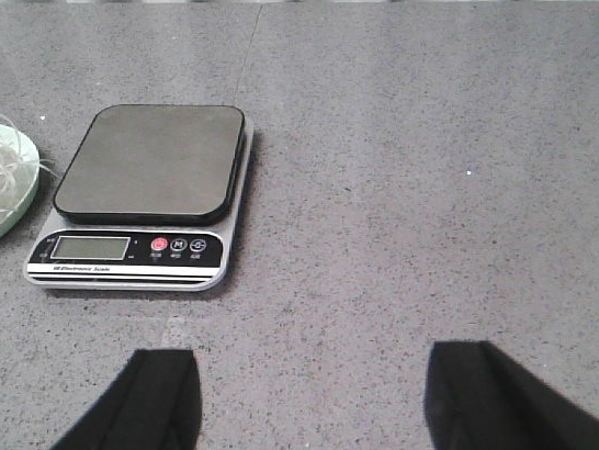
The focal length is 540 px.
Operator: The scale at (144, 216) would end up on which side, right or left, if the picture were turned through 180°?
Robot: right
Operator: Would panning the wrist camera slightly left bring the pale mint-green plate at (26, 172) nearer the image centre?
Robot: yes
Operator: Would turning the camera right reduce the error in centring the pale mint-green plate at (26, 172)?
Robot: no
